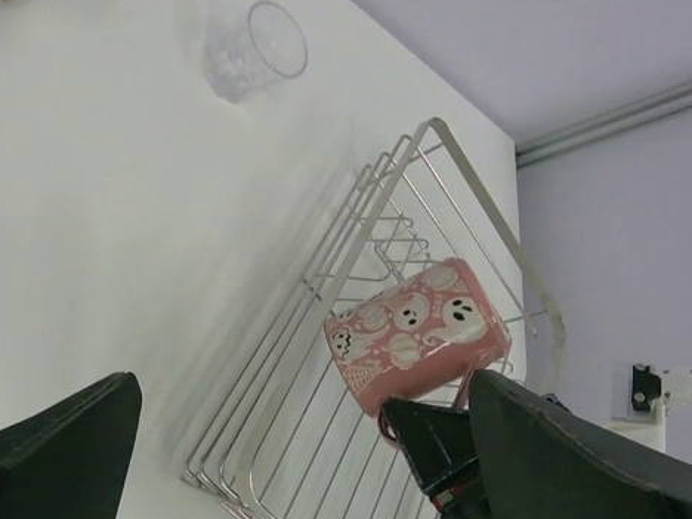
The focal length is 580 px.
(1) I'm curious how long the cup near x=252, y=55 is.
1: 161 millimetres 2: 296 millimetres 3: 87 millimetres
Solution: 3
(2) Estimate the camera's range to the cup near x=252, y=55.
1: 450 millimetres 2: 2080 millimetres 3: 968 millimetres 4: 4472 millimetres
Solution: 1
